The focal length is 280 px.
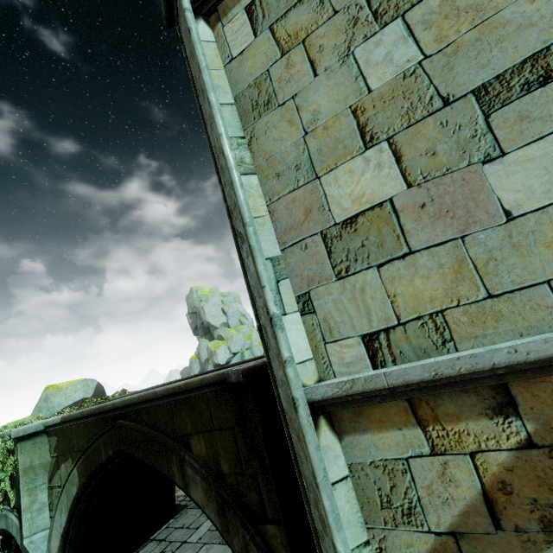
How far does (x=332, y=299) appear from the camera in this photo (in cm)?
232

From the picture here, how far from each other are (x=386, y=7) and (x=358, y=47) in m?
0.35

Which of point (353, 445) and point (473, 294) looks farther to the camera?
point (353, 445)

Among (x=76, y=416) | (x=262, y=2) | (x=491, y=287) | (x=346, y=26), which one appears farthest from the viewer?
(x=76, y=416)

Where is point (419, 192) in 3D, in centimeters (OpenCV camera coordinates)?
(107, -63, 207)

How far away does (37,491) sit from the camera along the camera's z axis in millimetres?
8594

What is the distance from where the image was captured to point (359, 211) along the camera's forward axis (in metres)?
2.27

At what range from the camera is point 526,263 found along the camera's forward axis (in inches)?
68.7

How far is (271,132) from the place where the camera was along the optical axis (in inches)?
108

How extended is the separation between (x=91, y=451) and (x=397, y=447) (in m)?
8.84

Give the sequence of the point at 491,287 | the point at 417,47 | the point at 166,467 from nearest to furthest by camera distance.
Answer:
the point at 491,287, the point at 417,47, the point at 166,467

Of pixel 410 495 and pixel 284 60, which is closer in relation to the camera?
pixel 410 495

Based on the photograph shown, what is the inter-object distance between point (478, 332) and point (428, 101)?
1.72m

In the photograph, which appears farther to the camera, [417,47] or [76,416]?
[76,416]

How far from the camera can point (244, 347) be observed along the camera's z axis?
44531 mm

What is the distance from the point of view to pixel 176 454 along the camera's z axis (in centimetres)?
611

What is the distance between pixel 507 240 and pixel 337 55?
6.86ft

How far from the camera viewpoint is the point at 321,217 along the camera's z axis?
7.93 feet

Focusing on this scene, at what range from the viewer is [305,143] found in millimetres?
2549

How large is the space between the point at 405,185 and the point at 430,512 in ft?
7.61

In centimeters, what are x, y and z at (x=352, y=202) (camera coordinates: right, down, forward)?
(63, -61, 230)

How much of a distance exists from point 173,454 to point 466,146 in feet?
24.2

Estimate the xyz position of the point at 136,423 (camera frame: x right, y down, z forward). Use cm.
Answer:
(-353, 371, 696)
